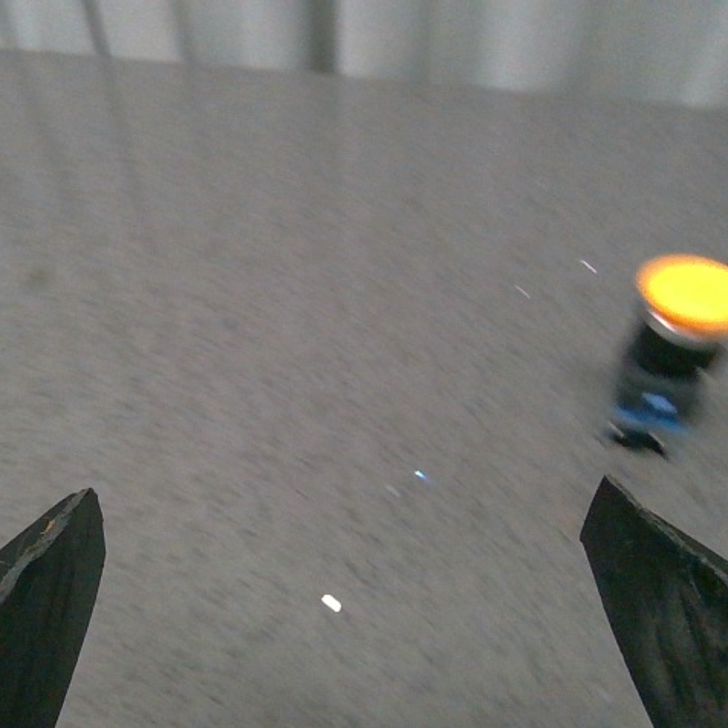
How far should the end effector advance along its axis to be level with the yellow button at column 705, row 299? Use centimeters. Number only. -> 13.1
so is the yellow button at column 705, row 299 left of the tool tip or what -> no
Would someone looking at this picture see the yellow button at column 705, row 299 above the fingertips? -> yes
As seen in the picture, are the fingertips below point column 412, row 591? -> no
